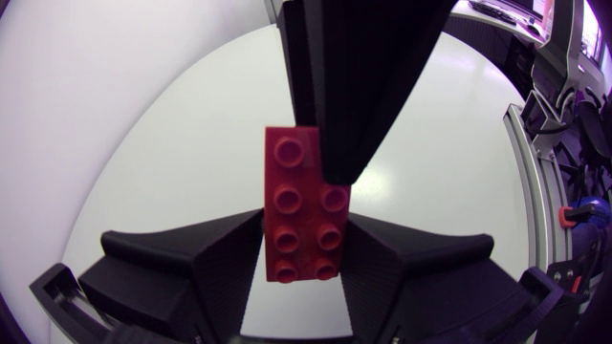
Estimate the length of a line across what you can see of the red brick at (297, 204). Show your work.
Real span ≈ 3.0 cm
Opposite edges: (264, 204), (348, 205)
Apparent span = √((348 − 264)² + (205 − 204)²) = 84 px
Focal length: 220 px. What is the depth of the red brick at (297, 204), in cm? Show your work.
Distance = focal length × real span ÷ apparent span = 220 × 3.0 ÷ 84 = 7.9 cm
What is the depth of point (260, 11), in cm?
97.9
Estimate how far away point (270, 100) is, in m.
0.40
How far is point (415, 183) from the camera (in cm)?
23.7
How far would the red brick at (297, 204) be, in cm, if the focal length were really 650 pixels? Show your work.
Distance = focal length × real span ÷ apparent span = 650 × 3.0 ÷ 84 = 23.2 cm
